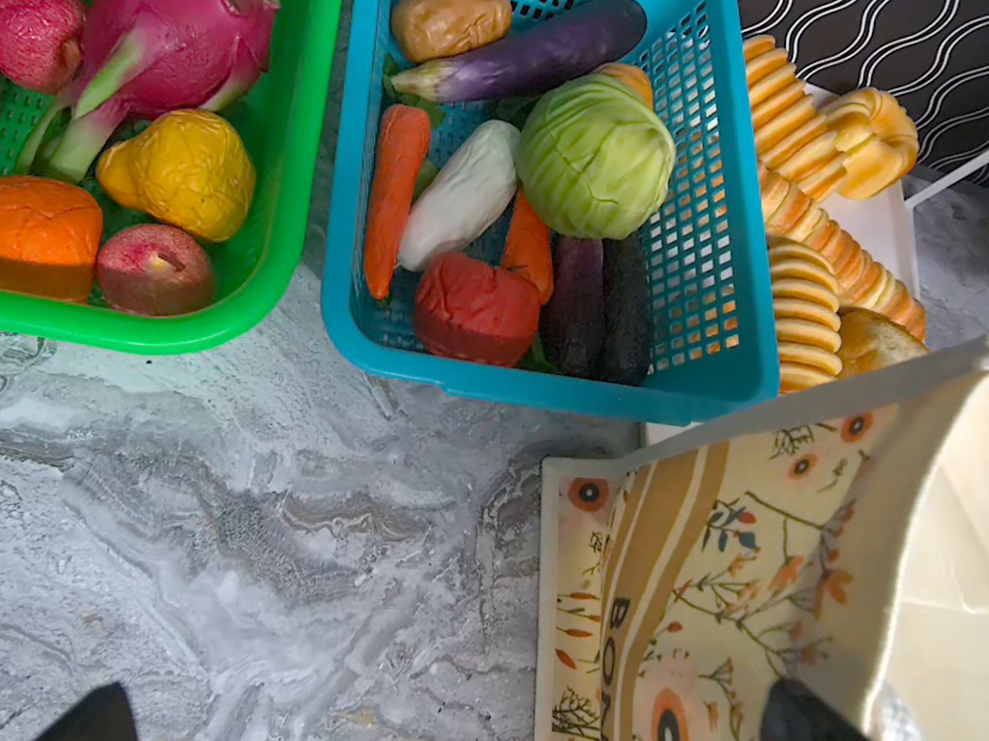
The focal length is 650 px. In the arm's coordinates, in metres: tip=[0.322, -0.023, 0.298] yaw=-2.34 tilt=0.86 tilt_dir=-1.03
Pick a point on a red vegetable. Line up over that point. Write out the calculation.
Red vegetable: pixel (479, 307)
Spot straight below the gripper: (297, 643)
Offset right in the picture ≈ 0.082 m
Offset up in the picture ≈ 0.164 m
Picture right, in the arm's axes = (cos(yaw), sin(yaw)) = (cos(-2.34), sin(-2.34)) = (-0.696, -0.718)
Picture up, in the arm's axes = (-sin(yaw), cos(yaw)) = (0.718, -0.696)
Move = offset right × picture right + offset up × picture up = 0.082 × (-0.696, -0.718) + 0.164 × (0.718, -0.696) = (0.061, -0.173) m
New position = tip + move = (0.322, -0.023) + (0.061, -0.173) = (0.383, -0.196) m
Length of the move = √(0.061² + (-0.173)²) = 0.183 m
Lined up before the move (within 0.02 m)? 0.183 ≥ 0.02, so no
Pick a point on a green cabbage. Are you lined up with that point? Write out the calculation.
Green cabbage: pixel (595, 162)
Spot straight below the gripper: (297, 643)
Offset right in the picture ≈ 0.144 m
Offset up in the picture ≈ 0.244 m
Picture right, in the arm's axes = (cos(yaw), sin(yaw)) = (cos(-2.34), sin(-2.34)) = (-0.696, -0.718)
Picture up, in the arm's axes = (-sin(yaw), cos(yaw)) = (0.718, -0.696)
Move = offset right × picture right + offset up × picture up = 0.144 × (-0.696, -0.718) + 0.244 × (0.718, -0.696) = (0.075, -0.273) m
New position = tip + move = (0.322, -0.023) + (0.075, -0.273) = (0.397, -0.296) m
Length of the move = √(0.075² + (-0.273)²) = 0.283 m
Lined up (within 0.02 m)? 0.283 ≥ 0.02, so no
